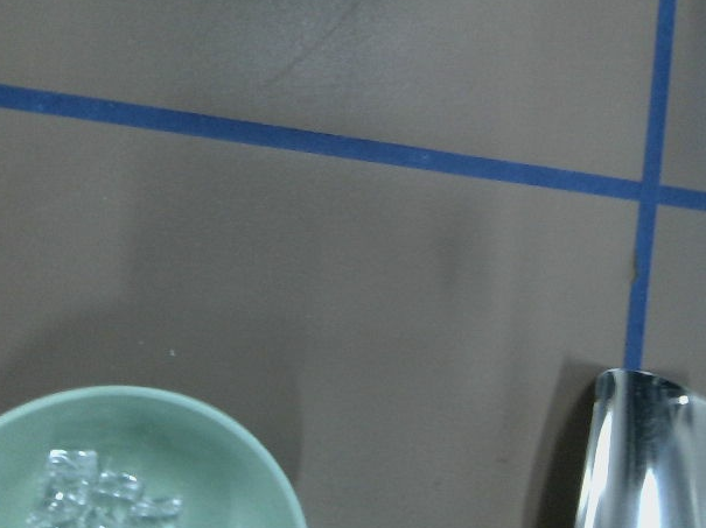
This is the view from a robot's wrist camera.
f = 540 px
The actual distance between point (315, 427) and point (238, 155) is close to 13 centimetres.
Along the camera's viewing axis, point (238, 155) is 24 centimetres out.
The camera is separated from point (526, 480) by 26 centimetres.
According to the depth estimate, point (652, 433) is 25 centimetres from the camera.
